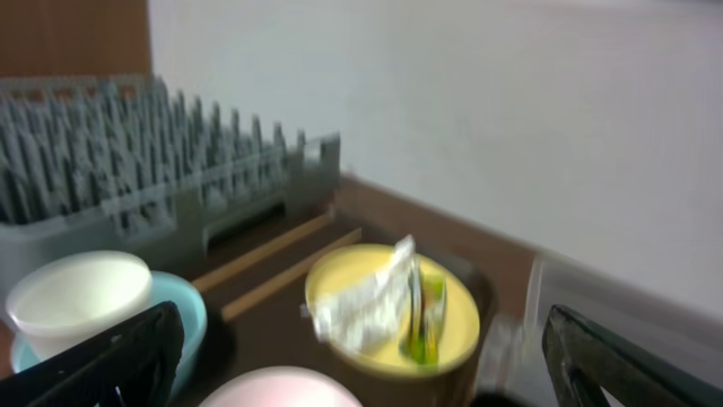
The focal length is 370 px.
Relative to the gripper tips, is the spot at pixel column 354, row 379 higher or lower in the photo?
lower
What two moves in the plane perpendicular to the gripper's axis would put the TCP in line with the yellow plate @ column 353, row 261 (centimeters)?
left by 0.8 cm, then down by 18.3 cm
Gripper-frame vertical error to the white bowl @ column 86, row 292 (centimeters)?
down by 8.6 cm
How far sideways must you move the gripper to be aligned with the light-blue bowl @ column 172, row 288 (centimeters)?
left by 16.5 cm
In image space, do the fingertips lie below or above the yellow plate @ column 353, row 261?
below
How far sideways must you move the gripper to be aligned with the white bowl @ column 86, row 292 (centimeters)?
left by 18.4 cm
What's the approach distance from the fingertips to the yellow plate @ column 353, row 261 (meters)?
0.309 m
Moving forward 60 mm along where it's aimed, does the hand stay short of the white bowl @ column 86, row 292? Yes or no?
yes
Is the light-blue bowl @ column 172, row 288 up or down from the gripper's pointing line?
down
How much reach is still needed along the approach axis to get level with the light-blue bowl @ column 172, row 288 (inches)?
7.4 in
